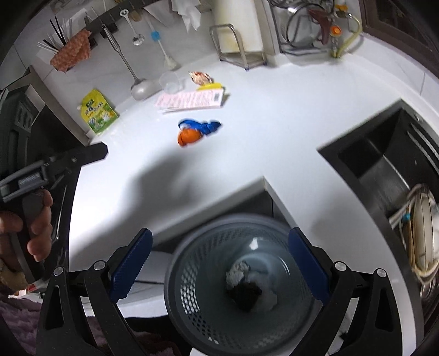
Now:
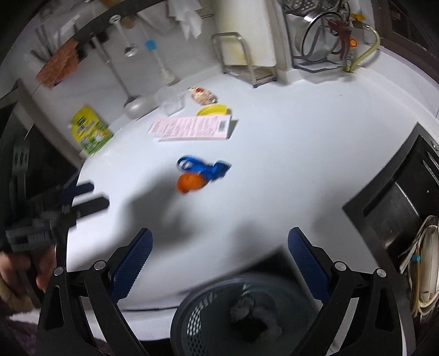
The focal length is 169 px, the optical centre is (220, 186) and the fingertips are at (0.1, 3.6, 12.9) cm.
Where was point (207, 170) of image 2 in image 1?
[203, 126]
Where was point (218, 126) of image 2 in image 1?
[213, 97]
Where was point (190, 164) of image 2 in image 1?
[189, 126]
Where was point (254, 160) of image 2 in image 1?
[243, 120]
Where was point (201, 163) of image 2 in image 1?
[198, 123]
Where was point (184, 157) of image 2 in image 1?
[184, 120]
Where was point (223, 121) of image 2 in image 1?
[217, 93]
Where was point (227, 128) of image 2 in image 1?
[220, 98]
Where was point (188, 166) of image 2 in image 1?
[188, 126]
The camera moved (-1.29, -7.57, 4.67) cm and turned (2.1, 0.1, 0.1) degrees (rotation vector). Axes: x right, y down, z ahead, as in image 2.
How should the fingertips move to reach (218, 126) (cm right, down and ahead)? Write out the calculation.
Same point in image 1: (213, 97)
Lens distortion: too large to triangulate
Estimated depth: about 31.4 cm
Right of the camera: about -0.4 cm
Down from the camera: about -11.8 cm
Offset = (right, down, depth) - fingertips = (-0.4, -11.8, 31.4) - (0.1, 3.6, 12.9) = (-0.5, -15.4, 18.5) cm
If I closed now, would that point be between the fingertips? no
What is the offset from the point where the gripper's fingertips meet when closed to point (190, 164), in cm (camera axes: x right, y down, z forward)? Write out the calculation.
Same point in image 1: (189, 126)
Lens distortion: too large to triangulate
Estimated depth: about 28.6 cm
Right of the camera = (x - centre x) * depth / focal length = (190 - 220) * 28.6 / 169 = -5.1 cm
Down from the camera = (y - centre y) * depth / focal length = (164 - 186) * 28.6 / 169 = -3.7 cm
Offset = (right, down, depth) - fingertips = (-5.1, -3.7, 28.6) - (0.1, 3.6, 12.9) = (-5.2, -7.3, 15.7) cm
If I closed now, would that point be between the fingertips? no
